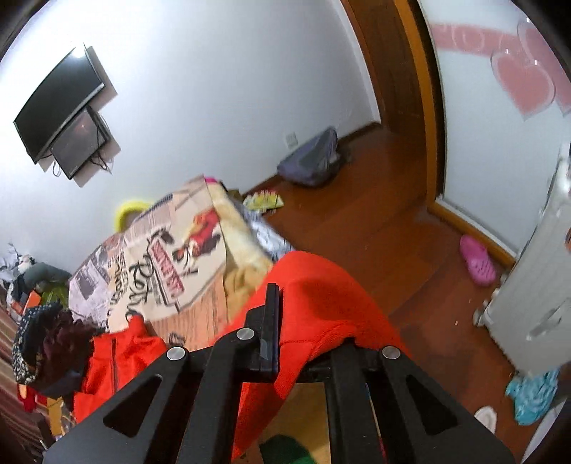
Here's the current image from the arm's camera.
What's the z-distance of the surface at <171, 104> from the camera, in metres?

1.022 metres

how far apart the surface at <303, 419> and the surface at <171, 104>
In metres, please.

1.453 metres

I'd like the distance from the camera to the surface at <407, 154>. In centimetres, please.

128.2 centimetres

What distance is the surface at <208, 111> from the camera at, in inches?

45.0 inches

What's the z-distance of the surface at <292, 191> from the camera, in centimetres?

146.5 centimetres

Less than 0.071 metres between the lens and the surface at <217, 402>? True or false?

true

